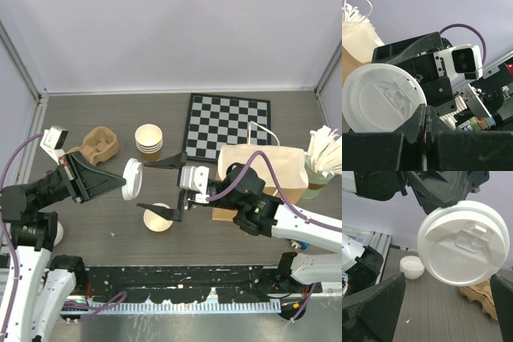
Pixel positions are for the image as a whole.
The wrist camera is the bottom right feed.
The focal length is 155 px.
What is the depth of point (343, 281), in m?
0.475
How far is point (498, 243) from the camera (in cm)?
12.9
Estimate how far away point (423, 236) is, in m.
0.138
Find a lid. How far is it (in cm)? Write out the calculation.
Position in the image: (463, 247)
Opposite edges: (421, 259), (507, 229)
Apparent size = sqrt((507 - 421)^2 + (259 - 229)^2) = 91 px
Actual size: about 8.1 cm
Distance = focal length * actual size / apparent size = 155 * 8.1 / 91 = 13.8 cm
